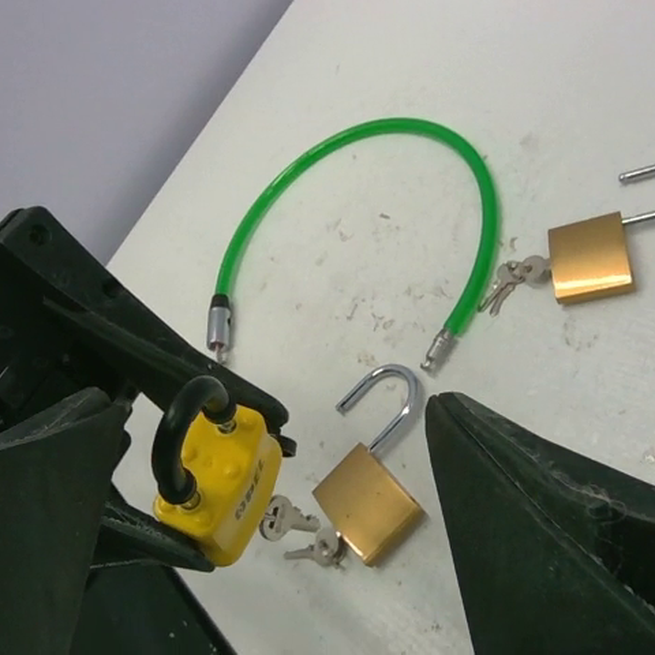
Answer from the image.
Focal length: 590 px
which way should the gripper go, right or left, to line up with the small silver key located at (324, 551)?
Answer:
Right.
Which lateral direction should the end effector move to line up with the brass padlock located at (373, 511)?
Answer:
Right.
